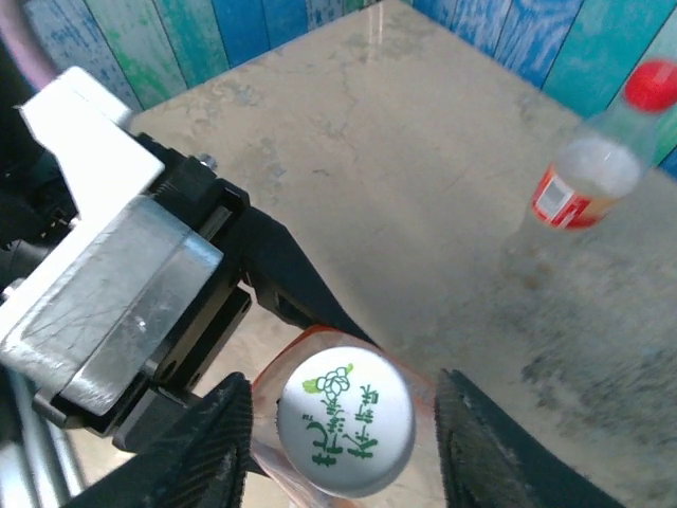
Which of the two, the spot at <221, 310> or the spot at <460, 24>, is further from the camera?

I'd go with the spot at <460, 24>.

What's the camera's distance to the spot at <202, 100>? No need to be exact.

The spot at <202, 100> sits about 61 centimeters away.

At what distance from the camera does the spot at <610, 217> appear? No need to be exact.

Roughly 48 centimeters.

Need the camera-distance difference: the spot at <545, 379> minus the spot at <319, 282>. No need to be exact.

Around 23 centimeters, I think.

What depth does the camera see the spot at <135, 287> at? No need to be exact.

Its depth is about 8 centimeters.

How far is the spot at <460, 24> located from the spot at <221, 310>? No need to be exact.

Close to 67 centimeters.

